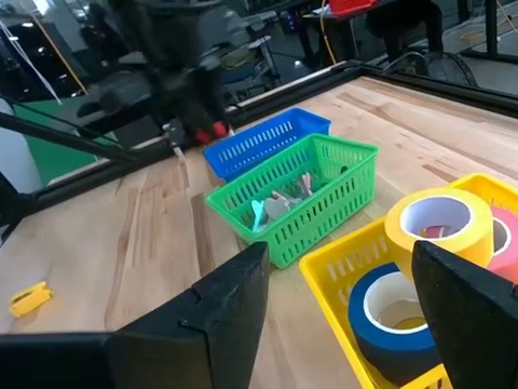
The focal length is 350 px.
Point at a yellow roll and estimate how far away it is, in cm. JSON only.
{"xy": [447, 206], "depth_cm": 21.9}
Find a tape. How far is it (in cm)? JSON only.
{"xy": [398, 349], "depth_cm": 17.1}
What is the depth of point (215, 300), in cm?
6.9
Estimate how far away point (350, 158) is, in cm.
37.8
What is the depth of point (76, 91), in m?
3.06
